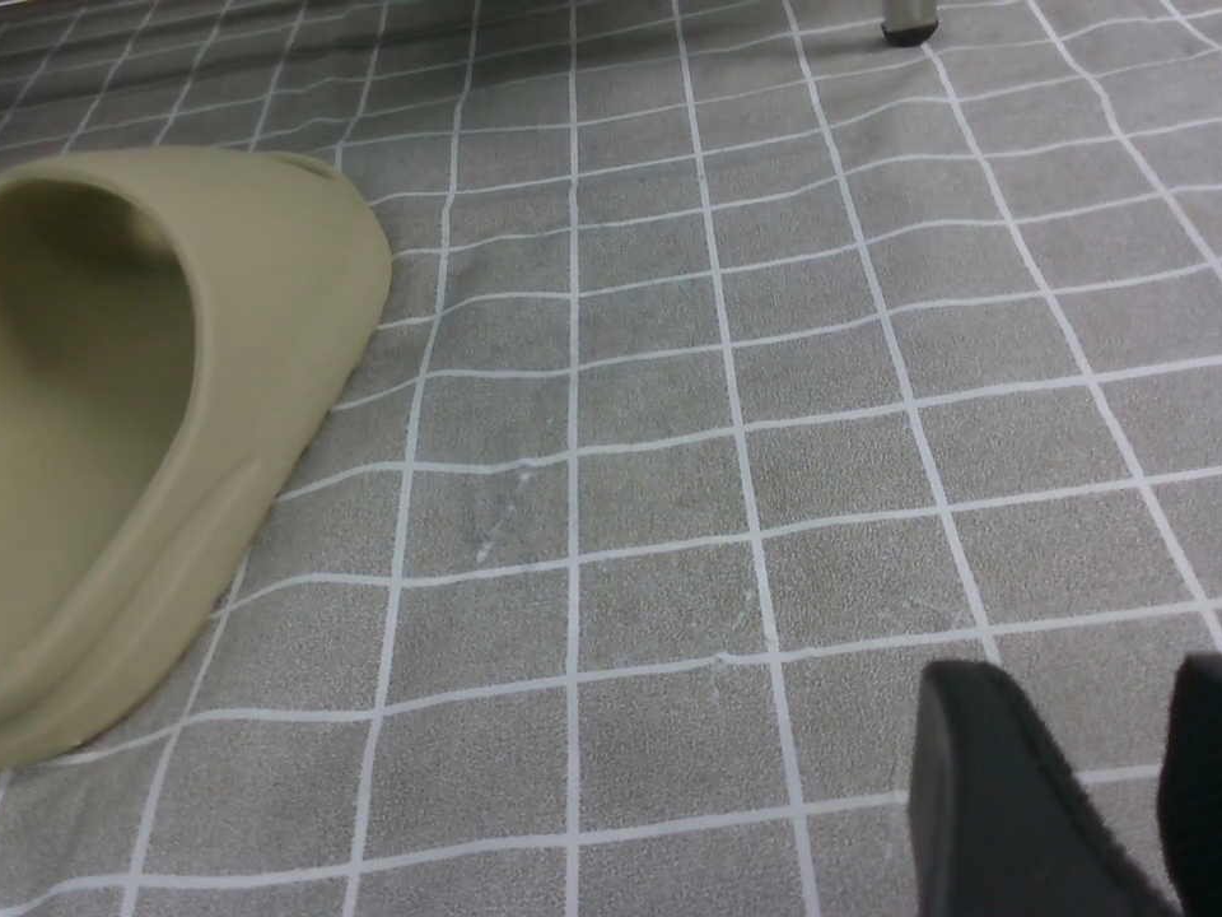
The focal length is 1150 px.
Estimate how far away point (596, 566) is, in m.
0.32
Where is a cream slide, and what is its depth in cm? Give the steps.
Position in the image: (192, 263)
Edge pixels: (5, 766), (210, 149)
Apparent span = sqrt((210 - 5)^2 + (766 - 149)^2) = 650 px
Real span: about 19.3 cm
Depth = focal length * real span / apparent span = 1150 * 19.3 / 650 = 34.1 cm
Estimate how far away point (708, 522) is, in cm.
32.7
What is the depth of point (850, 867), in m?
0.25
